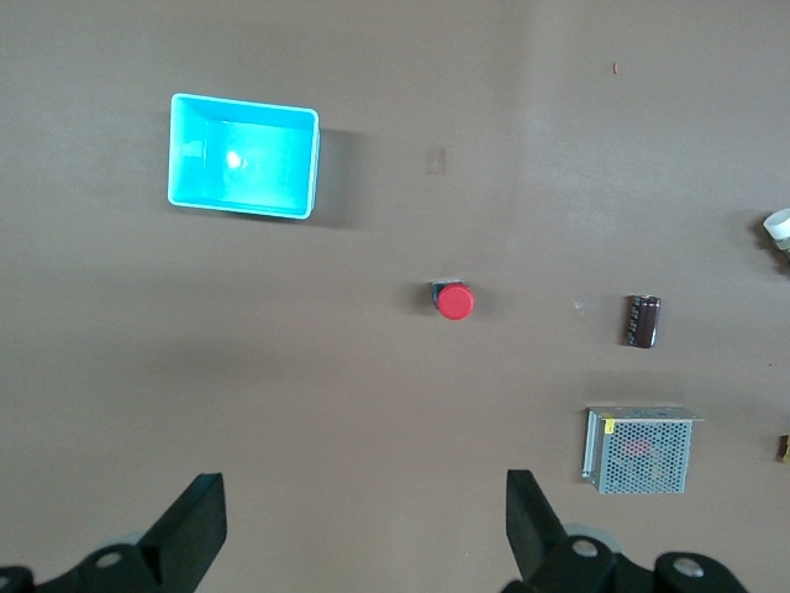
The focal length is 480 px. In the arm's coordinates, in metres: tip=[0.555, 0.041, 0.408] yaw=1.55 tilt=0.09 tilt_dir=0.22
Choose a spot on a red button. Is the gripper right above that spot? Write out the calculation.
Red button: pixel (453, 300)
Spot straight below the gripper: (383, 292)
Gap right in the picture ~ 0.076 m
Gap up in the picture ~ 0.001 m
Picture right, in the arm's axes = (cos(yaw), sin(yaw)) = (cos(1.55), sin(1.55)) = (0.021, 1.000)
Picture up, in the arm's axes = (-sin(yaw), cos(yaw)) = (-1.000, 0.021)
Move = gap right * picture right + gap up * picture up = 0.076 * (0.021, 1.000) + 0.001 * (-1.000, 0.021) = (0.001, 0.076) m
Goal = tip + move = (0.555, 0.041) + (0.001, 0.076) = (0.556, 0.117) m
Distance to move = sqrt(0.001**2 + 0.076**2) = 0.076 m
Lined up (within 0.02 m)? 0.076 >= 0.02, so no
